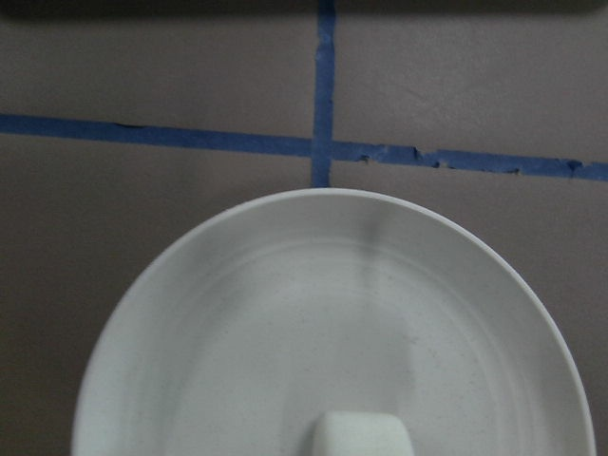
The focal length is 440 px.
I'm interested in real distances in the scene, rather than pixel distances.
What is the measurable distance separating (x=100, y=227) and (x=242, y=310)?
0.258 ft

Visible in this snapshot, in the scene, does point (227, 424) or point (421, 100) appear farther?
point (421, 100)

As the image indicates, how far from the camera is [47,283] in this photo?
0.201 meters

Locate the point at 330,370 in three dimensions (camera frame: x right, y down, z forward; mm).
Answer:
(11, 61, 195)

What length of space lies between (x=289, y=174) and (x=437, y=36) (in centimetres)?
11.1

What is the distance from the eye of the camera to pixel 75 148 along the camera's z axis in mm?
216

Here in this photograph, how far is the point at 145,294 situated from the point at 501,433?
161 millimetres

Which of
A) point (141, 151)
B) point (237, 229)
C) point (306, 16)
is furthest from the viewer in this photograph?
point (306, 16)

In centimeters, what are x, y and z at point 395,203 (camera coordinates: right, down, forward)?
(3.9, -1.1, 18.8)

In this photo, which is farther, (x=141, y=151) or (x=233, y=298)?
(x=141, y=151)

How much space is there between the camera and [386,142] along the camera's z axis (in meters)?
0.222

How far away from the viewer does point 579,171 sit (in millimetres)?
223

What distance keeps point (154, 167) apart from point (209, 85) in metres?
0.051

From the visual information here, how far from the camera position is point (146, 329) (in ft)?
0.594

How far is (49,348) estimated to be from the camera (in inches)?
7.69

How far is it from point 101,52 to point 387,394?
218mm

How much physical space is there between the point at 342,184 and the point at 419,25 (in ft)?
0.330

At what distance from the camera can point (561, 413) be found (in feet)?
0.590

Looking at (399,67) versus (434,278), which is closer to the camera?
(434,278)

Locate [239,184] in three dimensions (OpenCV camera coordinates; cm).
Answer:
(-3.1, -2.2, 21.5)

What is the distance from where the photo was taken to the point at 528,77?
233mm

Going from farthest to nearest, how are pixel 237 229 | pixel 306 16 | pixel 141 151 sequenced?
pixel 306 16
pixel 141 151
pixel 237 229

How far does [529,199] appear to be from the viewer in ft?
0.717
